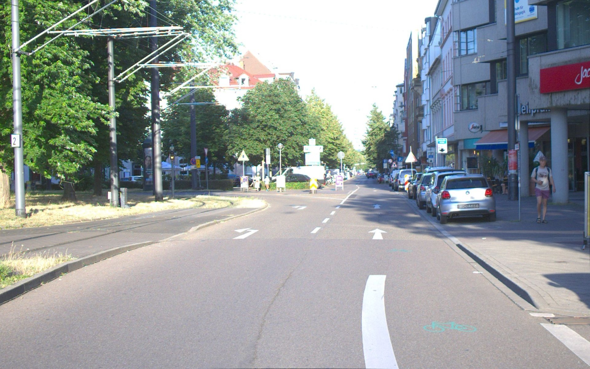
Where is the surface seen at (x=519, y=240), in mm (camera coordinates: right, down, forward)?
(5019, 1314, 23322)

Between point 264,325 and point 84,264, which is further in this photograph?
point 84,264

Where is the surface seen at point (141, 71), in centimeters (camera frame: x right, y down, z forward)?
(-663, -473, 4599)

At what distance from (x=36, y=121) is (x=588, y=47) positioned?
19.6 meters

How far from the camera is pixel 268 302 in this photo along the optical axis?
12.6 m

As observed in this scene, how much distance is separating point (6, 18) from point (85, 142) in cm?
531

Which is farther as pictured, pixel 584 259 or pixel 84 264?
pixel 584 259

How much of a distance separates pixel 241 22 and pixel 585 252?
57.3 metres

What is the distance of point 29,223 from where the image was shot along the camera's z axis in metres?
30.5

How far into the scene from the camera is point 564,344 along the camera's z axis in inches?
370

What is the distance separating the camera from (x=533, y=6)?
47796 millimetres

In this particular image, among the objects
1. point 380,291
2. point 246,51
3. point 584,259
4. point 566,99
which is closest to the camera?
point 380,291

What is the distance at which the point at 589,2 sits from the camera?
38954 mm

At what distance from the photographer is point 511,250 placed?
1976 centimetres

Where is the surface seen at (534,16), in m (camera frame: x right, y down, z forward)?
(10.94, -7.42, 47.77)

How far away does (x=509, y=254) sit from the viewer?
19053 mm

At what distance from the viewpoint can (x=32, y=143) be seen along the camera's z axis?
32.4 metres

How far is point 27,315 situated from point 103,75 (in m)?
34.9

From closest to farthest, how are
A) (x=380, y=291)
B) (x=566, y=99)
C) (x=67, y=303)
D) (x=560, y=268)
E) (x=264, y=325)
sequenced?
(x=264, y=325), (x=67, y=303), (x=380, y=291), (x=560, y=268), (x=566, y=99)

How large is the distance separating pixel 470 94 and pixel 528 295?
64439 mm

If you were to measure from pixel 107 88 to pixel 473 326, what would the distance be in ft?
119

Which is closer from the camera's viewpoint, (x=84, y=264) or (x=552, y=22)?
(x=84, y=264)

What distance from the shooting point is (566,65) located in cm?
3792
